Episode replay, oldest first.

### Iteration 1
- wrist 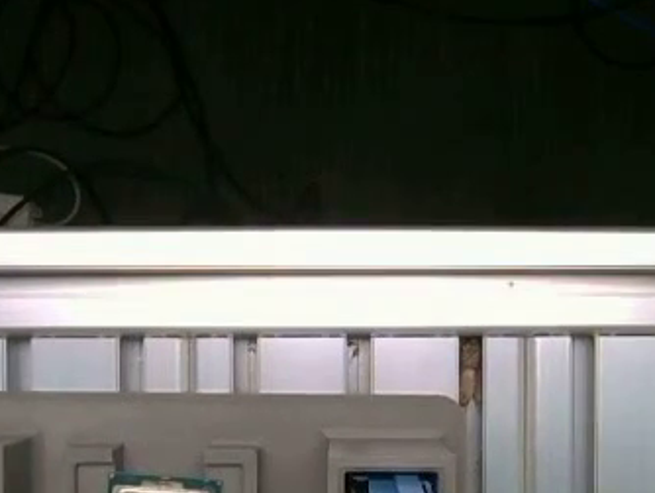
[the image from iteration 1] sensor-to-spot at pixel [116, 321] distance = 275 millimetres

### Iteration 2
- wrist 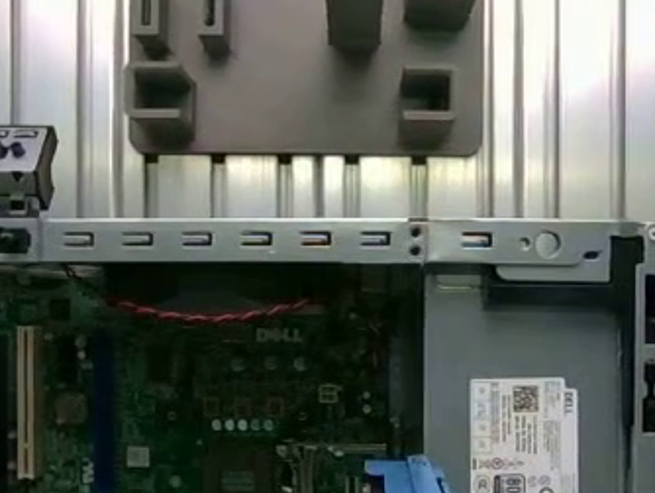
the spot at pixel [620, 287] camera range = 291 millimetres
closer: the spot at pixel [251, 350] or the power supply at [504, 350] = the power supply at [504, 350]
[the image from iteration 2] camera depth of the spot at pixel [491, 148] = 463 millimetres

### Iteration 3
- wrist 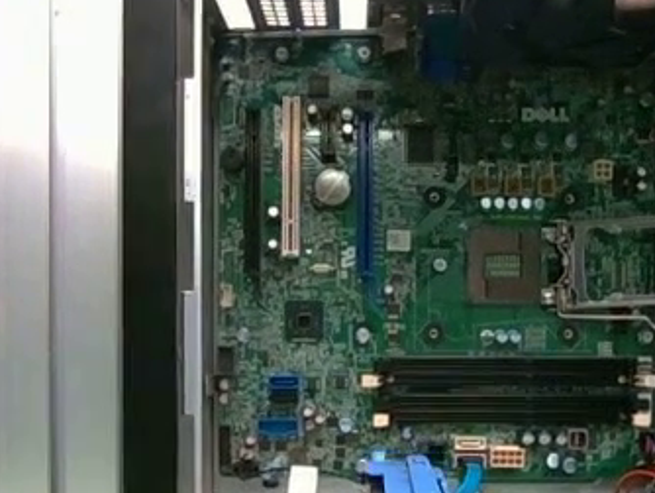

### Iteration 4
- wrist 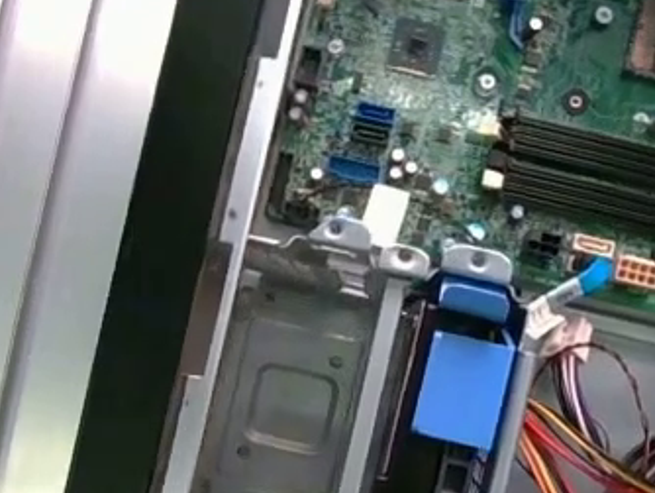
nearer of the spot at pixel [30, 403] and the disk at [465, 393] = the disk at [465, 393]
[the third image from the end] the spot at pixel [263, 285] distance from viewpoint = 304 millimetres

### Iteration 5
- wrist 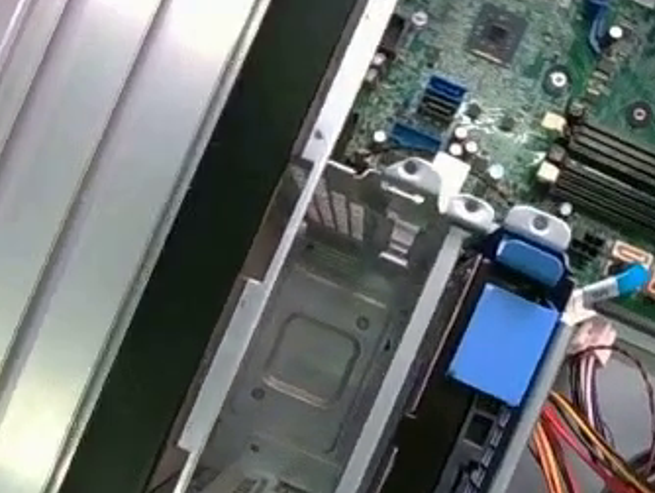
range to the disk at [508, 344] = 197 millimetres
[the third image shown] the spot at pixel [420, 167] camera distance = 435 millimetres

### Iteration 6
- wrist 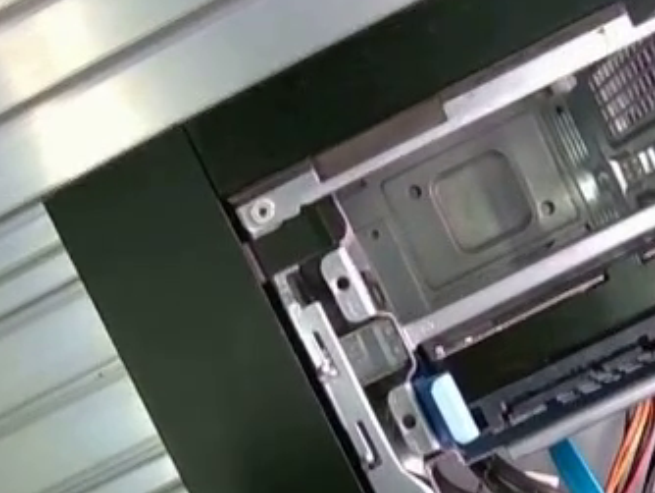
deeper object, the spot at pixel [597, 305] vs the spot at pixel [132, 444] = the spot at pixel [132, 444]
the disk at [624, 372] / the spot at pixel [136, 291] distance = 119 millimetres
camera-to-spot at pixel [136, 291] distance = 173 millimetres
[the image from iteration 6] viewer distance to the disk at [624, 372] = 188 millimetres
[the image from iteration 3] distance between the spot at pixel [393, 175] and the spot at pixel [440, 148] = 30 millimetres
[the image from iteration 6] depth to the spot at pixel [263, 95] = 172 millimetres
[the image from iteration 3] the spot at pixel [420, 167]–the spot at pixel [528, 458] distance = 172 millimetres
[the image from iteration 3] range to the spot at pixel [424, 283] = 428 millimetres
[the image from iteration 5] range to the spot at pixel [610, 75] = 348 millimetres
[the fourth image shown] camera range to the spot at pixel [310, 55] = 339 millimetres
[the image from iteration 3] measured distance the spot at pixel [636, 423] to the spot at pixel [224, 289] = 233 millimetres
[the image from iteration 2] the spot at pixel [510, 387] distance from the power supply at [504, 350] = 15 millimetres
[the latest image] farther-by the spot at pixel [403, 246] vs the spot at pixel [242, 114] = 167 millimetres
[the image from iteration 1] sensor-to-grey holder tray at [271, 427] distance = 260 millimetres
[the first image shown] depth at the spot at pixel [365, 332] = 272 millimetres
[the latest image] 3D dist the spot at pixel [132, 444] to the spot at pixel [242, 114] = 225 millimetres
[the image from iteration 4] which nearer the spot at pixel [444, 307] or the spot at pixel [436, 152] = the spot at pixel [444, 307]
